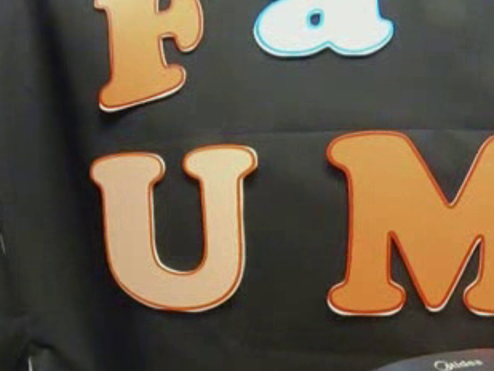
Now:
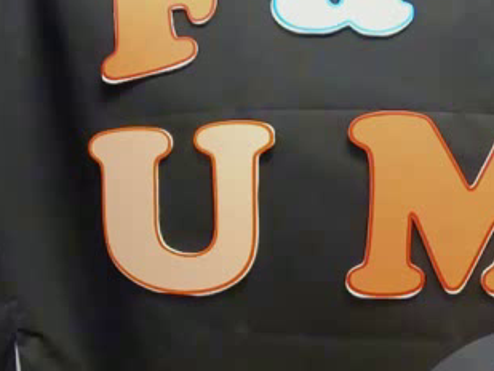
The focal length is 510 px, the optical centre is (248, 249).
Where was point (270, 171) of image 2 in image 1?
[255, 193]
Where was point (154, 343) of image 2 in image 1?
[156, 355]
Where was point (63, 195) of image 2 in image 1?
[70, 216]
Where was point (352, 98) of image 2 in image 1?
[333, 118]
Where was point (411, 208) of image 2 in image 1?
[390, 227]
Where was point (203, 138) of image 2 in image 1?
[192, 162]
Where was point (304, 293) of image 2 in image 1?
[291, 310]
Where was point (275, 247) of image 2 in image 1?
[261, 265]
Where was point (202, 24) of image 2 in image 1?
[189, 52]
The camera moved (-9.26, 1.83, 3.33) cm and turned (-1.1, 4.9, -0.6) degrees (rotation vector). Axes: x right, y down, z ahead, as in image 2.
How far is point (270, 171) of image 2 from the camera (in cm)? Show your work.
Same point in image 1: (255, 193)
Lens distortion: too large to triangulate
Depth ≈ 79.0 cm
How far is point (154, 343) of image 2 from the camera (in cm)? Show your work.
Same point in image 1: (156, 355)
Lens distortion: too large to triangulate
Depth ≈ 90.2 cm
